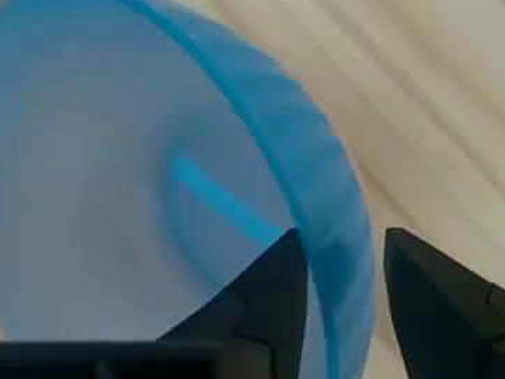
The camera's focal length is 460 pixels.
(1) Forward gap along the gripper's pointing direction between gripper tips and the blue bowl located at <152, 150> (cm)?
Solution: Looks like 8.8 centimeters.
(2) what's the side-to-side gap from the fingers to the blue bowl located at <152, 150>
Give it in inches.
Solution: Best guess: 3.1 inches left.
